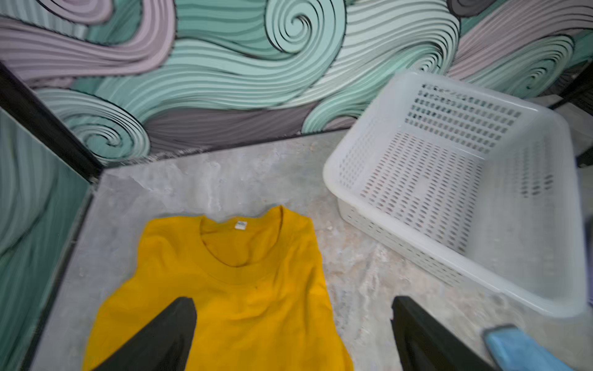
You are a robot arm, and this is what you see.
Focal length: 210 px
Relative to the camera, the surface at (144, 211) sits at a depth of 347 mm.
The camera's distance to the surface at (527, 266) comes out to 226 mm.
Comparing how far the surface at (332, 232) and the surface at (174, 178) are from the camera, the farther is the surface at (174, 178).
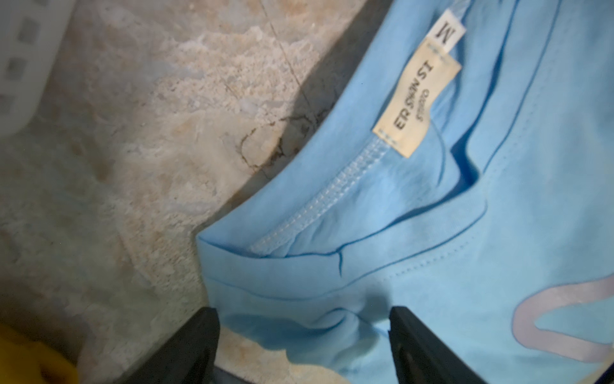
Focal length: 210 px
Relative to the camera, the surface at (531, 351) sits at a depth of 114 mm.
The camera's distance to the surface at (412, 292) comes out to 99 mm.
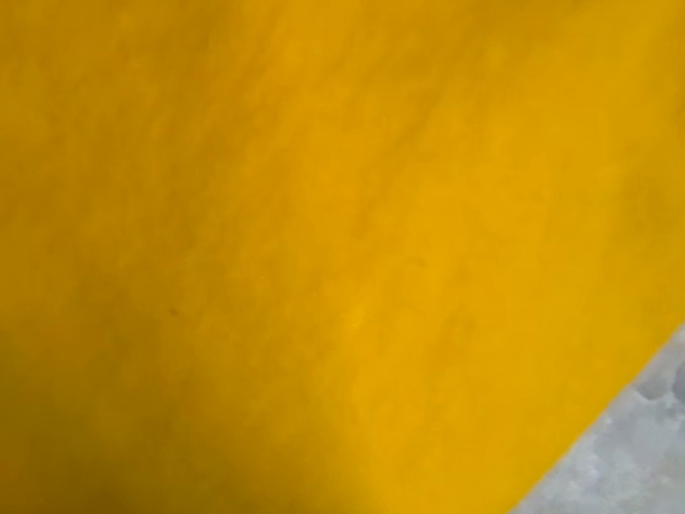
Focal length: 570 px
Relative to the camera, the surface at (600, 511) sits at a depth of 163 mm.
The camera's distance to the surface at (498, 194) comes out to 88 mm.
